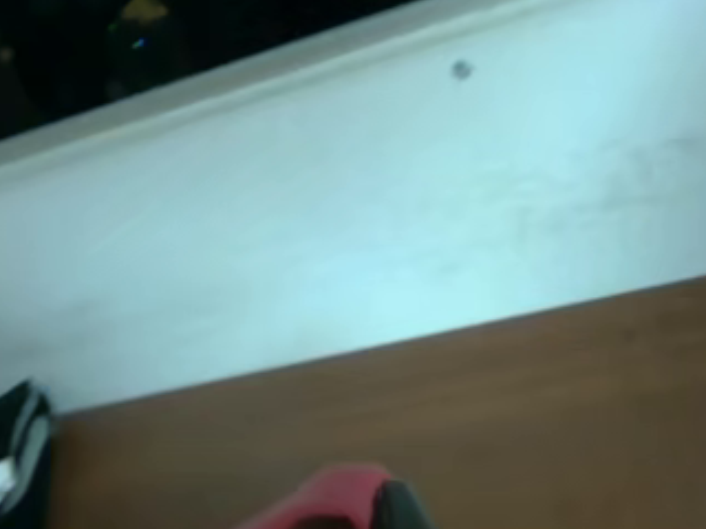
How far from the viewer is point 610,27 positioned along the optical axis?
2.159 ft

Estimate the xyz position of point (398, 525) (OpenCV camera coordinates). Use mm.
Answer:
(5, 28, 77)

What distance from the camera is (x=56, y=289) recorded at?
89.6cm

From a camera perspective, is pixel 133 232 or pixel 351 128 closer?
pixel 351 128

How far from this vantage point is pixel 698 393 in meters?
0.714

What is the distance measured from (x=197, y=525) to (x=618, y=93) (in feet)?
2.107

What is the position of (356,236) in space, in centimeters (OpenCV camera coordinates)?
(0.4, -3.2, 82.3)

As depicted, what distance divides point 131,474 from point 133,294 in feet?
0.743

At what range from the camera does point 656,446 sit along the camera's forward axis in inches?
27.04

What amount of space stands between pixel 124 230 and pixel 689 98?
625mm

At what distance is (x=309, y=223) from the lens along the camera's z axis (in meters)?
0.815

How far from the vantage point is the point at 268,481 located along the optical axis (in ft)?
2.678

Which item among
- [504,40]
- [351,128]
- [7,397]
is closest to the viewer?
[504,40]

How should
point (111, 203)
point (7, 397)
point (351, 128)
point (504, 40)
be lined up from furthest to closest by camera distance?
point (7, 397) > point (111, 203) > point (351, 128) > point (504, 40)

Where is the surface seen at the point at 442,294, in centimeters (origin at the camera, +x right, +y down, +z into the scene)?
(10.9, 3.6, 86.9)

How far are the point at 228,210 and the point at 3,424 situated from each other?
44.4 cm

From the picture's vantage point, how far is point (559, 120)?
2.358ft

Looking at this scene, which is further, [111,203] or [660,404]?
[111,203]

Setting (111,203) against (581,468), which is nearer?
(581,468)

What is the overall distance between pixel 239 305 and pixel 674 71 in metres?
0.554

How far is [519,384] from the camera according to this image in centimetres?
80.0

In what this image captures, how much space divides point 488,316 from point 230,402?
351 mm

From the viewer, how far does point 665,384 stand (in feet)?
2.414
